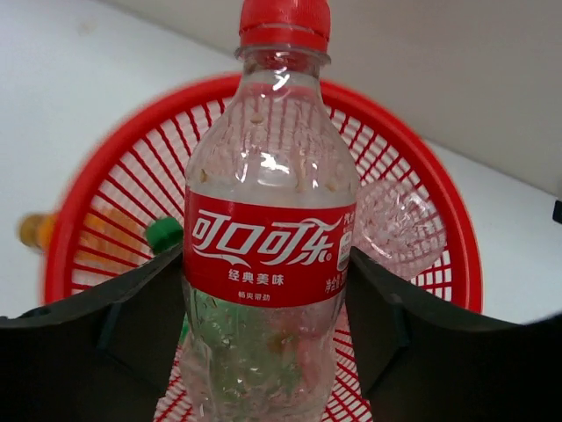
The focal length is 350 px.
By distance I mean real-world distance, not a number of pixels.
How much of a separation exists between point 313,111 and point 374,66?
0.347 m

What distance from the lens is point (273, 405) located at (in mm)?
127

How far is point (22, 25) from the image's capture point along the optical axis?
50.5 centimetres

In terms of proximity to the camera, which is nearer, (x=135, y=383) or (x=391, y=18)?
(x=135, y=383)

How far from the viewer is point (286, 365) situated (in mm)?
122

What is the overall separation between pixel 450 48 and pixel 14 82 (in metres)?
0.563

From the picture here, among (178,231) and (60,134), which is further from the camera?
(60,134)

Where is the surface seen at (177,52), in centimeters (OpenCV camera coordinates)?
(-15.4, -24.3, 50.7)

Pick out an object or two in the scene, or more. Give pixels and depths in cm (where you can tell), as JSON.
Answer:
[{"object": "plain clear bottle", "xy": [395, 224]}, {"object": "bin", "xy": [456, 255], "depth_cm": 20.9}]

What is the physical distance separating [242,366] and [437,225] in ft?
0.513

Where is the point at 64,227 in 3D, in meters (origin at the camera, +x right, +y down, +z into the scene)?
(-0.123, 0.006, 0.193)

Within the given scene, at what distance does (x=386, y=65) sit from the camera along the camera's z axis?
16.00 inches

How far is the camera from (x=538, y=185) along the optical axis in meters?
0.479

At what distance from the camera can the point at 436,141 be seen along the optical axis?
48.5 centimetres

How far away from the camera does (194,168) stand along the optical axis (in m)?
0.115

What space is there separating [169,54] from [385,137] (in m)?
0.409

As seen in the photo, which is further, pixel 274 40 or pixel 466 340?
pixel 274 40

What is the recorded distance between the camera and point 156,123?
225 millimetres
